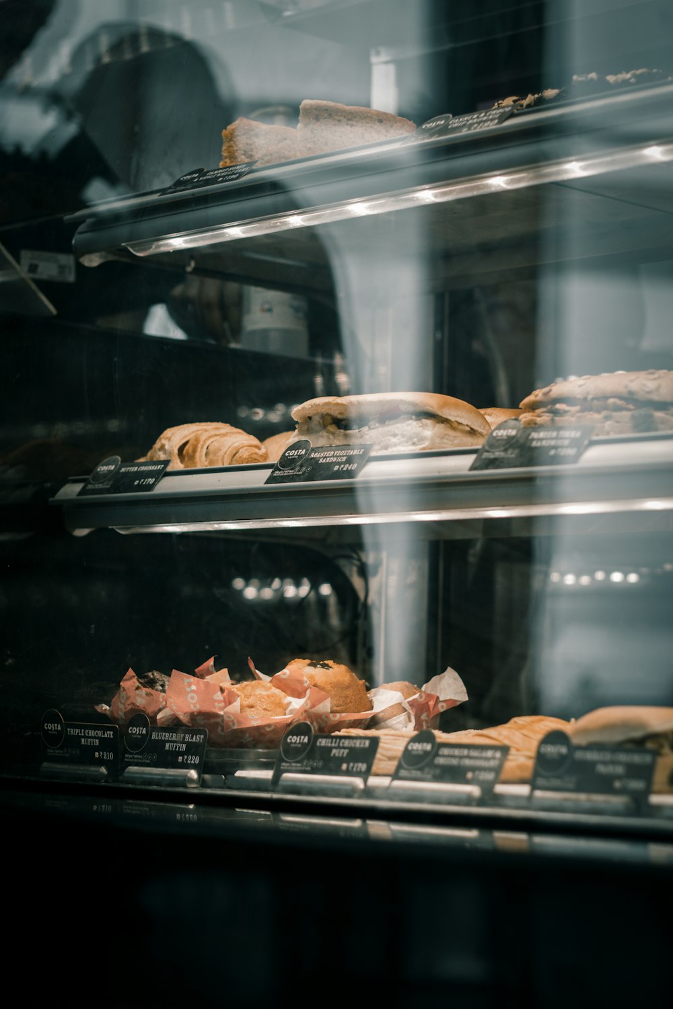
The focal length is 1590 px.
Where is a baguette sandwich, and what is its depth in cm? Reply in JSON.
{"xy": [390, 421], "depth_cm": 134.1}
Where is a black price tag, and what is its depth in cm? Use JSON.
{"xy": [531, 446], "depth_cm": 120.0}
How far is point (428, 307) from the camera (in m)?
1.696
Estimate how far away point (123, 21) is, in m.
1.605
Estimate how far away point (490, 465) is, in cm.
121.1
